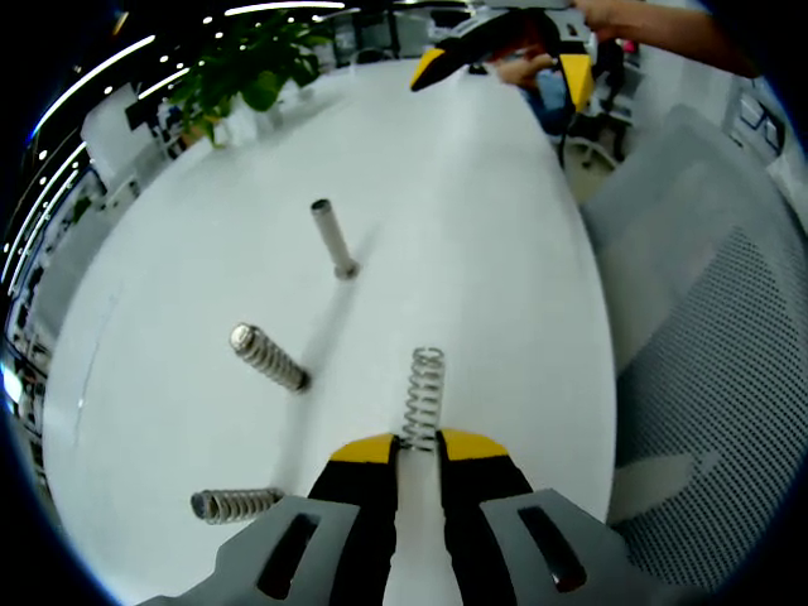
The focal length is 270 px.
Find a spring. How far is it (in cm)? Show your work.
Pixel: (424, 390)
Opposite edges: (407, 396), (441, 400)
Size in the image = √((441 − 407)² + (400 − 396)²) = 34 px
Real size ≈ 1.7 cm
Depth = focal length × real size / size in the image = 270 × 1.7 / 34 = 13.5 cm
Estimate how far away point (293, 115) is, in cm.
47.1
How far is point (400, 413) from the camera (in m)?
0.128
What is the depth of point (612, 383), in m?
0.122
